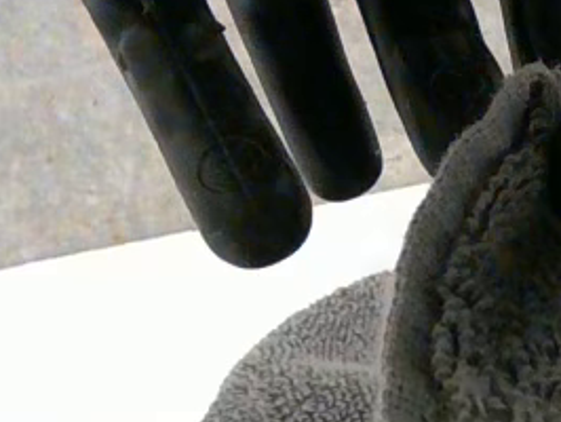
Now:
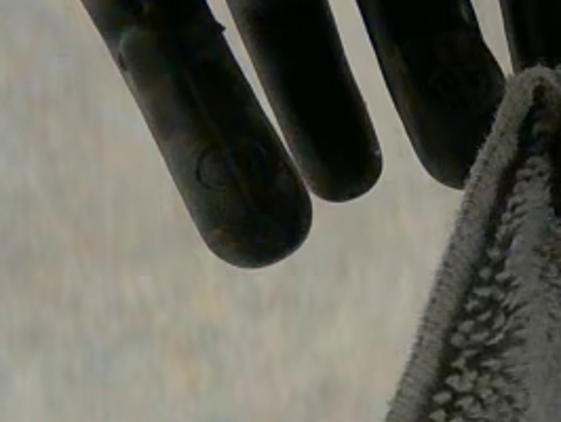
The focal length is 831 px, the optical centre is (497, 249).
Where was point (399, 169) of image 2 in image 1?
out of view
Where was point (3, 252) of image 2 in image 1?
out of view
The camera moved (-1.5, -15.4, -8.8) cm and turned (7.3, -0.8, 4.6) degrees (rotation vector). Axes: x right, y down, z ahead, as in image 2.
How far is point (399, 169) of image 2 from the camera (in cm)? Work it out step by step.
Match in image 1: out of view, so can't triangulate
Depth ~ 68.0 cm
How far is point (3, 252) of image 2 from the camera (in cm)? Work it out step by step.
Match in image 1: out of view, so can't triangulate
Depth ~ 60.3 cm
